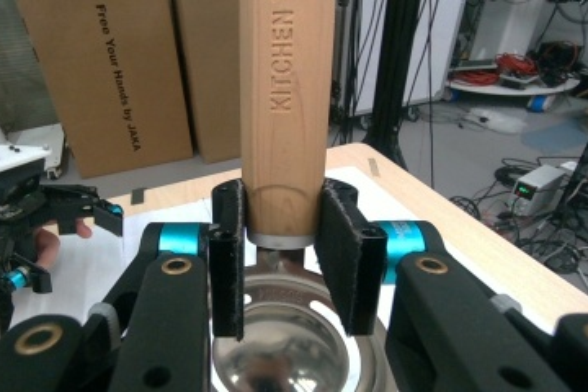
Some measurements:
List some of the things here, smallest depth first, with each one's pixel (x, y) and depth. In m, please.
white paper sheet: [84, 273]; 0.434 m
white power adapter box: [533, 191]; 1.346 m
black cable: [464, 203]; 1.539 m
brown cardboard box: [208, 30]; 1.635 m
black cable: [507, 177]; 1.669 m
brown cardboard box: [111, 71]; 1.706 m

